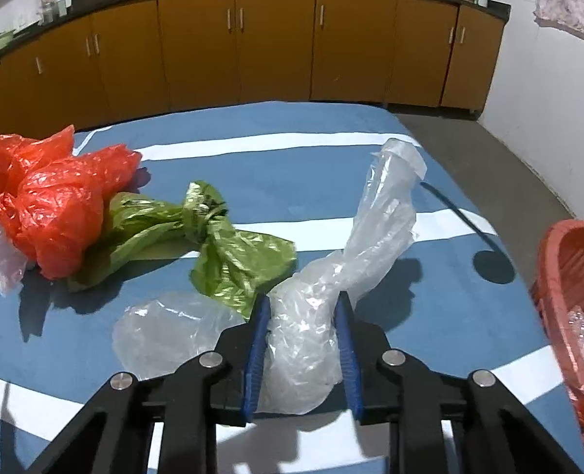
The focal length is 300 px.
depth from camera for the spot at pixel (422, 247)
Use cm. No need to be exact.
19 cm
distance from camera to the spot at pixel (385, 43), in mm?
1227 mm
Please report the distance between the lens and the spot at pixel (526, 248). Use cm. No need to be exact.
84 cm
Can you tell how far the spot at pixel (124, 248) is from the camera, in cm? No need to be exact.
16 cm
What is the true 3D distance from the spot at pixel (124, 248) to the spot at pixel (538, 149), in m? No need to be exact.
1.77 m
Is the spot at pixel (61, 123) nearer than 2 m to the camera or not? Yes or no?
yes
